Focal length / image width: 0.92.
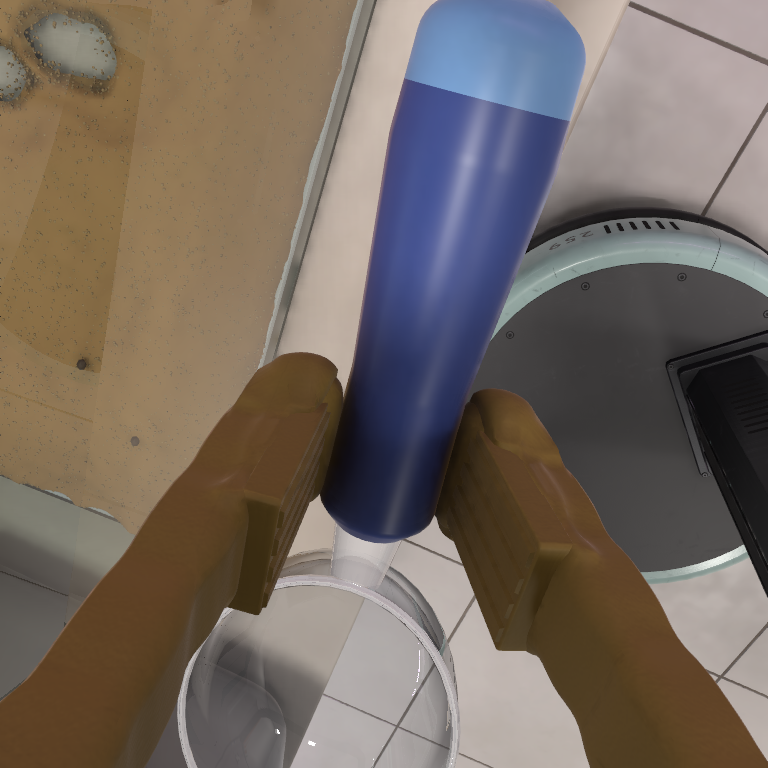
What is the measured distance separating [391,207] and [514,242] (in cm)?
1.9

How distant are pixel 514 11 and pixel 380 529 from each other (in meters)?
0.08

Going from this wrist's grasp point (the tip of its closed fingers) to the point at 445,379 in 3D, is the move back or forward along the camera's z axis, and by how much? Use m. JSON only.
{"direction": "back", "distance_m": 0.020}

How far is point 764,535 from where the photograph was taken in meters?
0.48

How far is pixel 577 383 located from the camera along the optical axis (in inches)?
29.31

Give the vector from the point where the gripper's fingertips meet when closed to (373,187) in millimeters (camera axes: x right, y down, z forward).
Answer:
(-6, -106, 207)

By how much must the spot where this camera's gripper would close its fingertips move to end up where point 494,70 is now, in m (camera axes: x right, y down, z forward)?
(0.014, -0.052, -0.041)

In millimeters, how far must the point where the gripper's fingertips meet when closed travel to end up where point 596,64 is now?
241

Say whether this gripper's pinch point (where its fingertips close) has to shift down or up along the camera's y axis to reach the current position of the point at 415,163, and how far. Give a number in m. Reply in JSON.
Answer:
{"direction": "up", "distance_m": 0.042}

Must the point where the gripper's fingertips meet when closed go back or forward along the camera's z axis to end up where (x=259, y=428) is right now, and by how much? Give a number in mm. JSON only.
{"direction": "back", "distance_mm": 26}

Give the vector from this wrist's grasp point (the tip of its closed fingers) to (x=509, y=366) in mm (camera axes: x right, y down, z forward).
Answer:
(132, -29, 615)

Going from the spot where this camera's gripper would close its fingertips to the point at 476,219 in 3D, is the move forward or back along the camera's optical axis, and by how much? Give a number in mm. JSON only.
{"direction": "back", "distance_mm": 33}

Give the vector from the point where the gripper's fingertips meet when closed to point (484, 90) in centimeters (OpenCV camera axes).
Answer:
(1.2, -5.0, -4.1)

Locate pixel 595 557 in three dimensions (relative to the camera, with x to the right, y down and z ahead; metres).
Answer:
(0.030, 0.024, 0.100)

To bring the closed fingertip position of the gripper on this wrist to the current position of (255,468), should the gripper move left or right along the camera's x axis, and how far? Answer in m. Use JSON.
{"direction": "left", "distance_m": 0.019}

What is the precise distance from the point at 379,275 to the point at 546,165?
0.03 metres

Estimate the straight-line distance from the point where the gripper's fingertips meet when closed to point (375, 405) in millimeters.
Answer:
18

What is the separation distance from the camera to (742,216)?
834 millimetres

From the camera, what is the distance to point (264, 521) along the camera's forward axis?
96 millimetres

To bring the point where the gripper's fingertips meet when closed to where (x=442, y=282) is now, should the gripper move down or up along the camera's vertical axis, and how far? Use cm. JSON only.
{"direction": "up", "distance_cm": 2.6}
